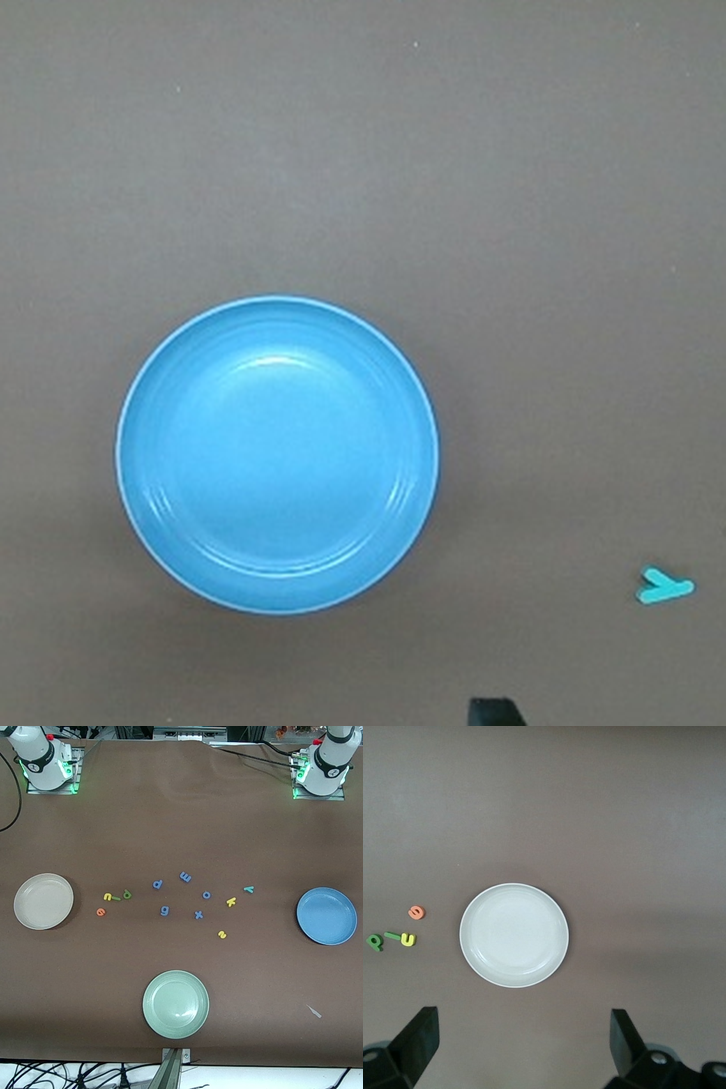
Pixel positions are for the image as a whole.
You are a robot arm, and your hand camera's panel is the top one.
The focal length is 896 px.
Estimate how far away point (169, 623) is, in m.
0.581
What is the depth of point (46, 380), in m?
0.572
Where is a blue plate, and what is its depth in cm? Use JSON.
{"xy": [276, 454], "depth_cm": 56.5}
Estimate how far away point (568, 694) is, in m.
0.580
